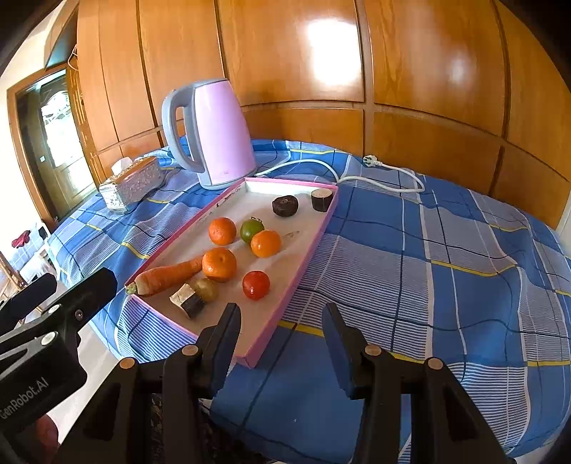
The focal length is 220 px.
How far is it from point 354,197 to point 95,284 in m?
0.374

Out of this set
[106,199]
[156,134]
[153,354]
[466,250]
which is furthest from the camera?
[156,134]

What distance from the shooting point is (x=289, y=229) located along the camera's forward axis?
317 millimetres

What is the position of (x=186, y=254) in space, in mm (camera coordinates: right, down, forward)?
(-134, 8, 295)

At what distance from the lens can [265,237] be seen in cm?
26.1

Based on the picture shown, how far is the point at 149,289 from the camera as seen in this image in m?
0.210

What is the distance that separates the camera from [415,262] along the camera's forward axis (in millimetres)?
254

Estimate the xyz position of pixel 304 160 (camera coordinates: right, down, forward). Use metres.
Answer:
(0.058, -0.218, 0.506)

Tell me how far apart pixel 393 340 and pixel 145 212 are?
531 mm

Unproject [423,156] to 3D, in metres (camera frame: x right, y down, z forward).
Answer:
(0.358, -0.232, 0.431)

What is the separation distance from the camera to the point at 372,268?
0.253 m

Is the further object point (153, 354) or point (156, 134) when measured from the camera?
point (156, 134)

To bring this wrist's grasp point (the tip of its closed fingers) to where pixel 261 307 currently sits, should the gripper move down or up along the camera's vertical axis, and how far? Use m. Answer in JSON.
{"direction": "down", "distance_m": 0.024}

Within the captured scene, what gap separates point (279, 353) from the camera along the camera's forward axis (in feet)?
0.596

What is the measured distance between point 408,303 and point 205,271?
22.8cm

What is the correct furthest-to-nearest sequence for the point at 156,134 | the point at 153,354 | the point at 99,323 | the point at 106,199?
the point at 156,134, the point at 106,199, the point at 99,323, the point at 153,354

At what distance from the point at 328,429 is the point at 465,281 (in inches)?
9.81

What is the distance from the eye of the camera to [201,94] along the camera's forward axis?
0.326 metres

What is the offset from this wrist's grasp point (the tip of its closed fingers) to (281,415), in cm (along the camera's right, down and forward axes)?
(-0.1, 9.7, 1.0)

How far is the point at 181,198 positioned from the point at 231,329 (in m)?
0.447

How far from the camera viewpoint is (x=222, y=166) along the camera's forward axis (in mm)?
426

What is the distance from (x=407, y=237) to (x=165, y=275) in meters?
0.333

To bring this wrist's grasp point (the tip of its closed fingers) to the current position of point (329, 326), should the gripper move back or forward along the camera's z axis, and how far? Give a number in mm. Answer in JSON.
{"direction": "back", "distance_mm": 27}

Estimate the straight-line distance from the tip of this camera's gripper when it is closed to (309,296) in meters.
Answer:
0.101

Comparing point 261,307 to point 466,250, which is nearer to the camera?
point 261,307

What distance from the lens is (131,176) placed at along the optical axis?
44.8 centimetres

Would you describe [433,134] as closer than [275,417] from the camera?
No
